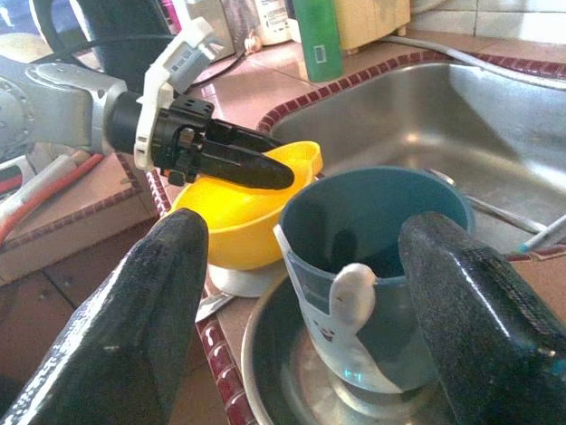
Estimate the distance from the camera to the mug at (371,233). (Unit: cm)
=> 21.0
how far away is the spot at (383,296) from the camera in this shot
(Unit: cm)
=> 13.0
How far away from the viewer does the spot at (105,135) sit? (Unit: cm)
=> 26.9
